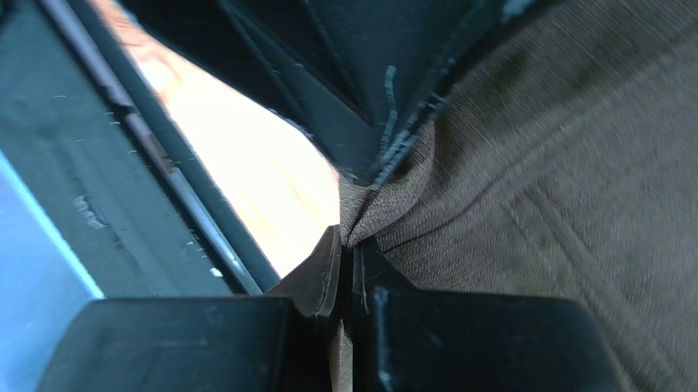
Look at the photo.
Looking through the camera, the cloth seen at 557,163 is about 136 mm away.
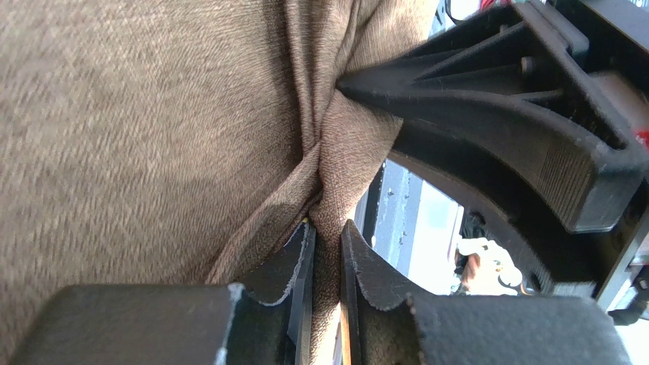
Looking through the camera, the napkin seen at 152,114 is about 87 mm away.
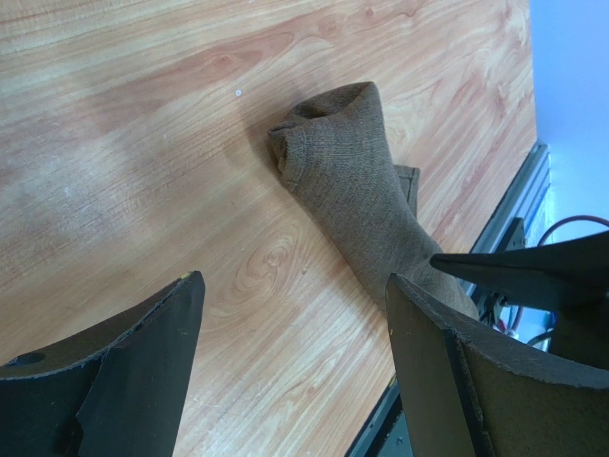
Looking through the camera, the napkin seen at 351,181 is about 226 mm away.
